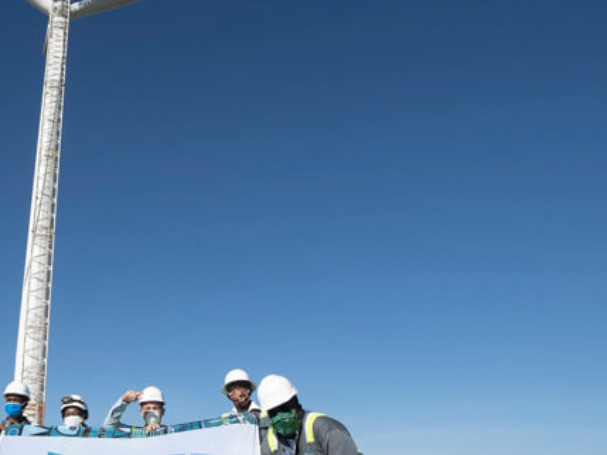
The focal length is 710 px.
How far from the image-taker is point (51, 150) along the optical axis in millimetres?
25672

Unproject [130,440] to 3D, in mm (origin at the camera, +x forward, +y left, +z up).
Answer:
(8597, 2189, -2721)

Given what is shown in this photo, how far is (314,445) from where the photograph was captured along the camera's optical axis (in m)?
6.78

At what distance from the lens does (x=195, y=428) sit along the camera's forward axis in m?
8.67

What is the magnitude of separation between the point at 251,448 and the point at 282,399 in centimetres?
161

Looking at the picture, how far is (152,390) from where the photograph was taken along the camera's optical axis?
9731 mm

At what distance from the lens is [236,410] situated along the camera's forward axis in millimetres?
8634

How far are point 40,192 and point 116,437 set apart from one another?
18.6m

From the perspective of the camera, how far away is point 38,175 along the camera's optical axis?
2540cm

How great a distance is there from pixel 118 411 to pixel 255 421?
2.13m

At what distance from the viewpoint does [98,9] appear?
1241 inches

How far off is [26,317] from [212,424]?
17207 mm

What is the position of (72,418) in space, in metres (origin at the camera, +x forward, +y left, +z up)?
(8.86, 3.05, -2.57)

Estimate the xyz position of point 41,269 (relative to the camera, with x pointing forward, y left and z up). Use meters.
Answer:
(24.29, 9.50, -1.56)

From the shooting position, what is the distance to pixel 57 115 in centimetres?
2638

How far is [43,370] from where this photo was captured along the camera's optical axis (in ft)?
76.6
